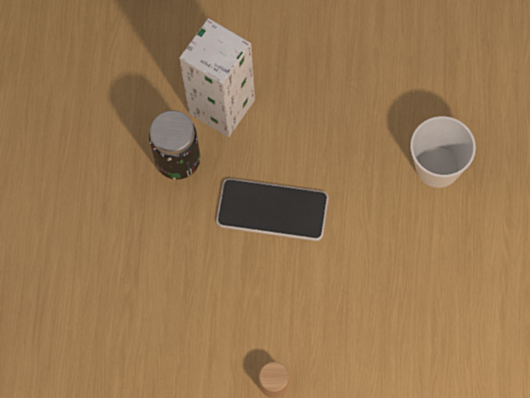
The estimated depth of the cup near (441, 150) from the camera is 2.2 m.
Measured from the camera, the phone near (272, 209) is 2.2 m away.
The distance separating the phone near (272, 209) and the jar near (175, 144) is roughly 0.2 m.
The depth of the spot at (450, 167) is 2.2 m.
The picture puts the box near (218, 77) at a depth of 2.0 m.
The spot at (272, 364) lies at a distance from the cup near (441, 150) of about 0.4 m.
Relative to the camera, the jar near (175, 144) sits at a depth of 2.1 m.
